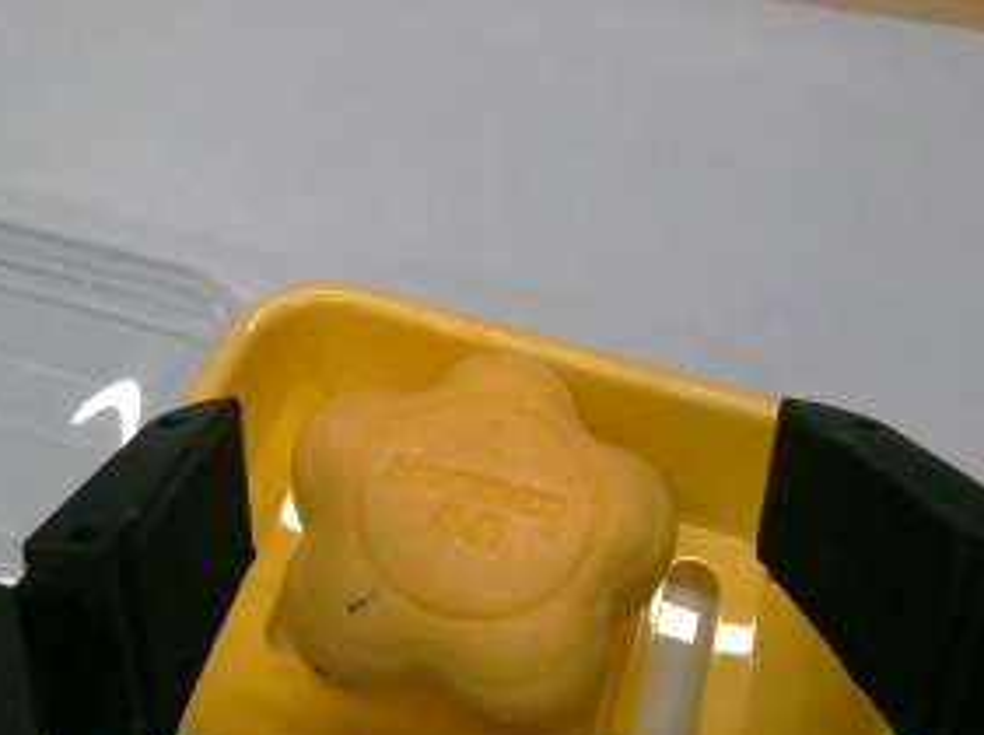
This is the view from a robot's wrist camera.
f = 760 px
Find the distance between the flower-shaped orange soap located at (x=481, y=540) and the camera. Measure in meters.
0.112 meters
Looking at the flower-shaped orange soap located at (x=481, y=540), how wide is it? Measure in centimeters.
5.9 centimeters
